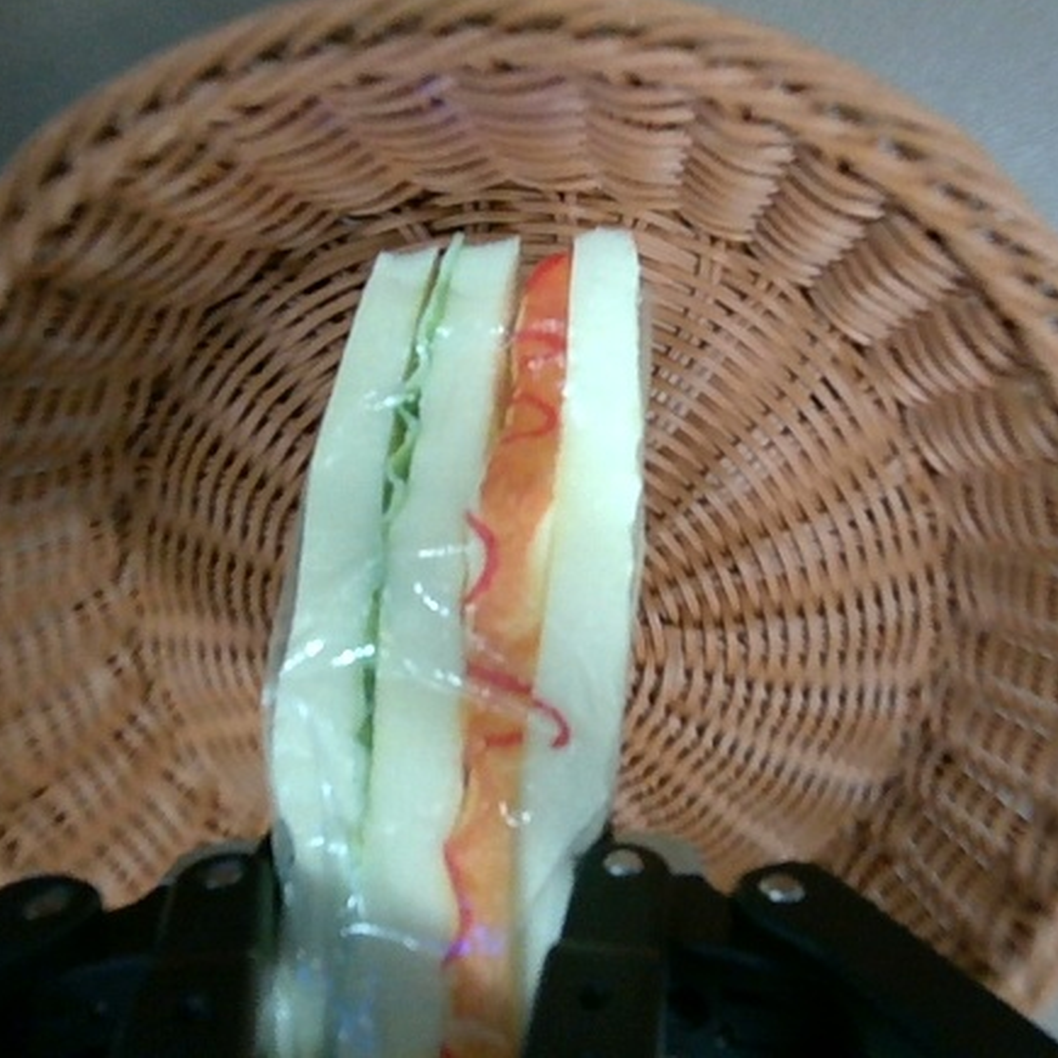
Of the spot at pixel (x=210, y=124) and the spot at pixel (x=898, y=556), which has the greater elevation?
spot at pixel (x=210, y=124)

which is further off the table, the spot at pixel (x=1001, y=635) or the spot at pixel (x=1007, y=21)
spot at pixel (x=1001, y=635)

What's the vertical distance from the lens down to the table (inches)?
9.2

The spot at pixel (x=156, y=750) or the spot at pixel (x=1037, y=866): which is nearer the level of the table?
spot at pixel (x=156, y=750)

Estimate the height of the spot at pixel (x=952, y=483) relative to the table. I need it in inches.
0.9

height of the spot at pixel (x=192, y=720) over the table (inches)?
0.6

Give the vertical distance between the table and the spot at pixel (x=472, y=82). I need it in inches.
1.9

